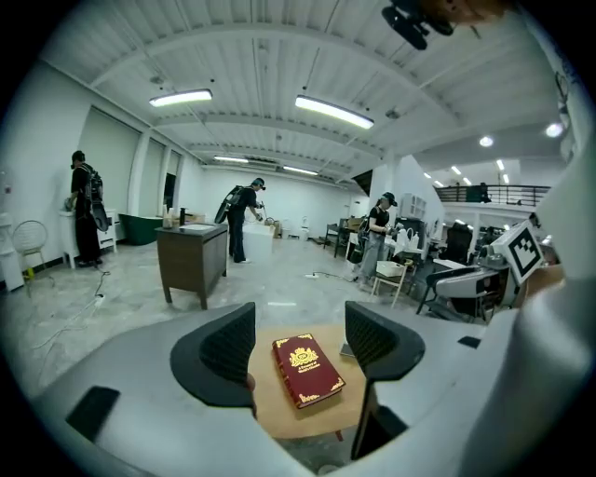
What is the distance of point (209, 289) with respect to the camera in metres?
1.187

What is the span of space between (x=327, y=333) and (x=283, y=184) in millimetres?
5165

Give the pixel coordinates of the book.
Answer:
(307, 370)

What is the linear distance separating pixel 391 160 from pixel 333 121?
1500mm

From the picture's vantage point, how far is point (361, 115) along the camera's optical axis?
1.554m

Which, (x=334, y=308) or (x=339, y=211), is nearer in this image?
(x=334, y=308)

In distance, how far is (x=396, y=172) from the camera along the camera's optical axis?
2571mm

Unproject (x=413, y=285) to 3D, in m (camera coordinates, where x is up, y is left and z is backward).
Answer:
(-0.840, -1.898, -1.929)

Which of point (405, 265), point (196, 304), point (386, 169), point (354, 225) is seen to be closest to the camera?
point (196, 304)

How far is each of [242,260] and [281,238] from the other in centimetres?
285.7

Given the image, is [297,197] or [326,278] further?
[297,197]

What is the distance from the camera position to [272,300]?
1.537 metres

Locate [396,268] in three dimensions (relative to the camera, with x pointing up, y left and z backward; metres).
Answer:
(-0.428, -1.233, -1.605)

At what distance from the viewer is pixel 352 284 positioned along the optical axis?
226.6 centimetres

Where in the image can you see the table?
(275, 415)

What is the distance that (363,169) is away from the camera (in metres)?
3.750

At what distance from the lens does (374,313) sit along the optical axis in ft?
0.219

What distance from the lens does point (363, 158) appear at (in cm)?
348.0

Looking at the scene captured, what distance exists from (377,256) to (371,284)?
48.1 cm
